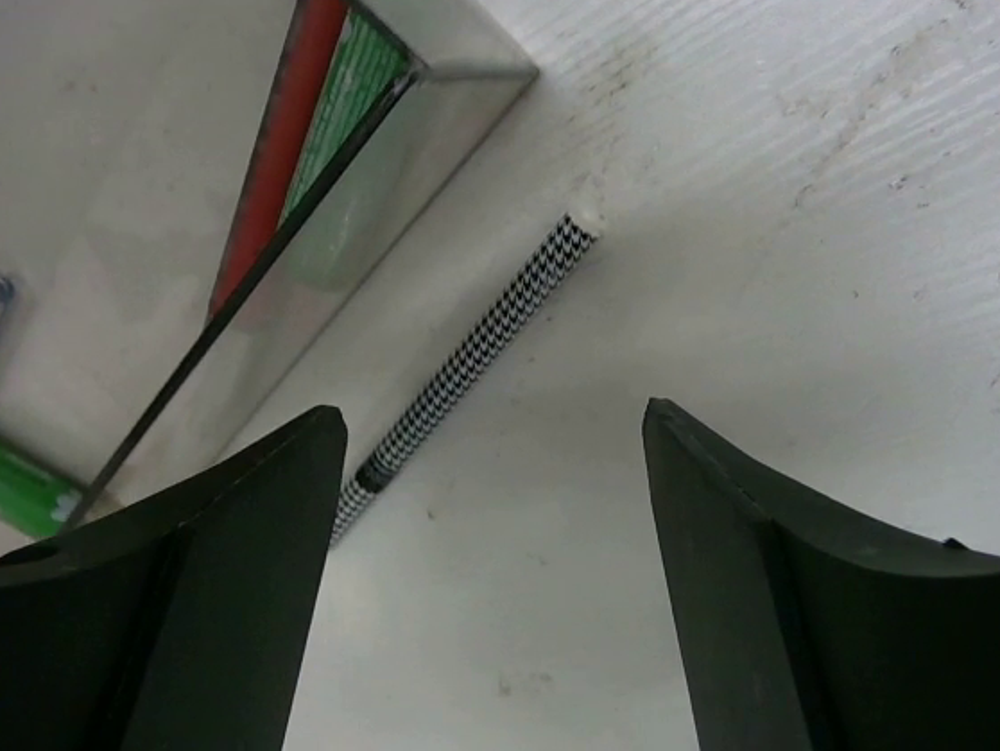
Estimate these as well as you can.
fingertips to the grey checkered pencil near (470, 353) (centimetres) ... 3
